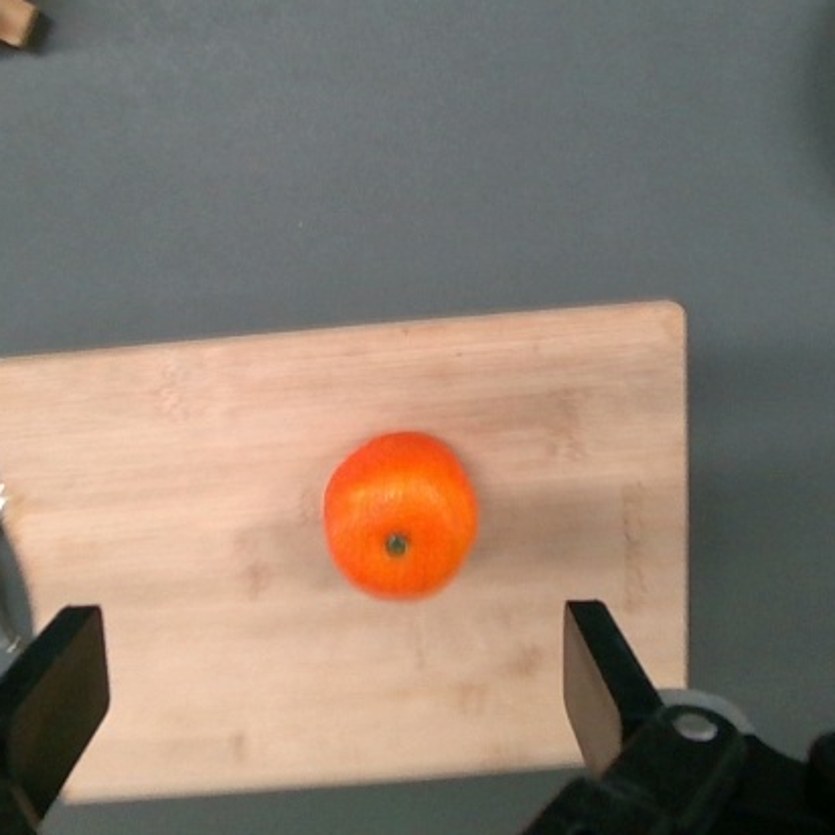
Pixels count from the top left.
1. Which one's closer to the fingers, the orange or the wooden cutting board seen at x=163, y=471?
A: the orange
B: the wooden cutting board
A
